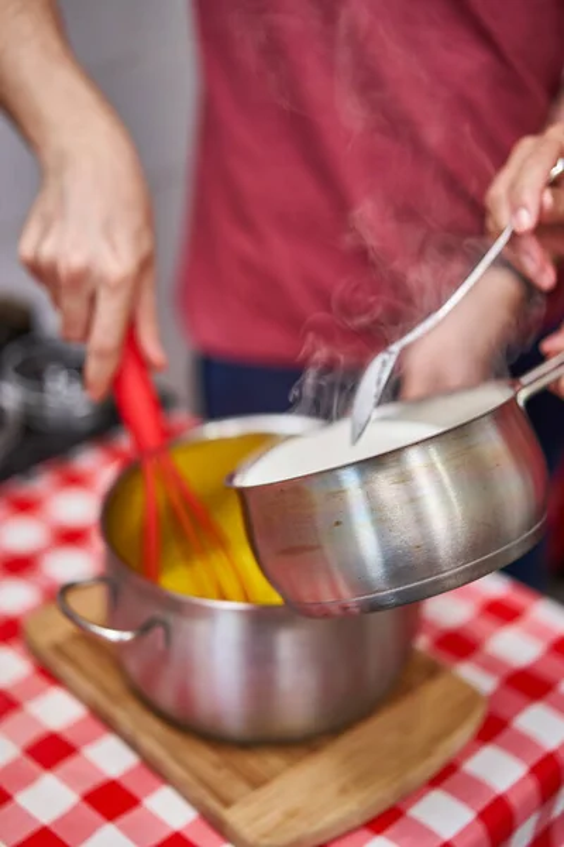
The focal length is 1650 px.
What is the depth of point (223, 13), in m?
1.218
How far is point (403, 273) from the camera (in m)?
1.246
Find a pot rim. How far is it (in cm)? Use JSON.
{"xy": [387, 453], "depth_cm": 82.9}
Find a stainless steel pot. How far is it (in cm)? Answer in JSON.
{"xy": [244, 644], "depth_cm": 92.8}
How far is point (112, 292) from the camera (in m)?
1.039
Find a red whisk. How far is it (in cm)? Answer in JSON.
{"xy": [160, 466], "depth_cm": 107.8}
